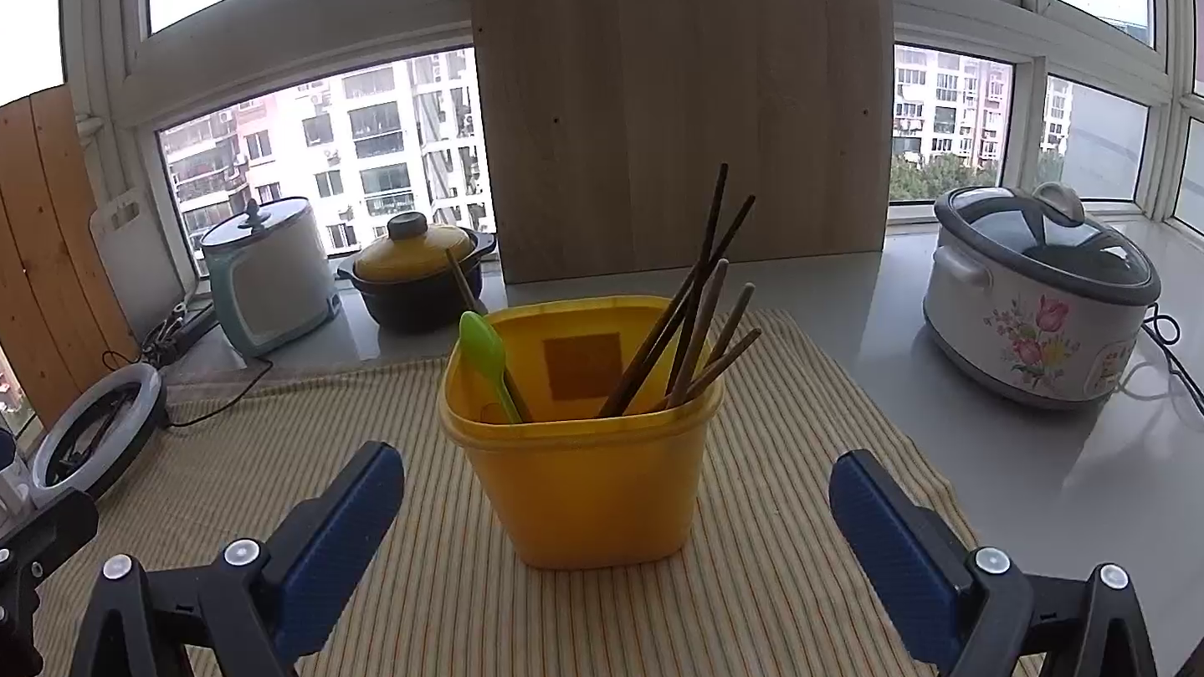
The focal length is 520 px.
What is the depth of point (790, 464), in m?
0.358
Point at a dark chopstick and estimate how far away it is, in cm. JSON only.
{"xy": [694, 297], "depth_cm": 28.7}
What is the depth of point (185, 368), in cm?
49.8
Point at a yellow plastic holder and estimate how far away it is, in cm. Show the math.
Position in the image: (577, 489)
Edges: (459, 445), (708, 422)
Size in pixels = √((708 − 459)² + (445 − 422)²) = 250 px
Actual size ≈ 11.8 cm
Depth = focal length × actual size / size in pixels = 520 × 11.8 / 250 = 24.5 cm
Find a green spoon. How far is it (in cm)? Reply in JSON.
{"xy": [480, 346], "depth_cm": 28.0}
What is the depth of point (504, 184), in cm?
61.5
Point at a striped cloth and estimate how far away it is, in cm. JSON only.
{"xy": [735, 667], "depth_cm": 22.4}
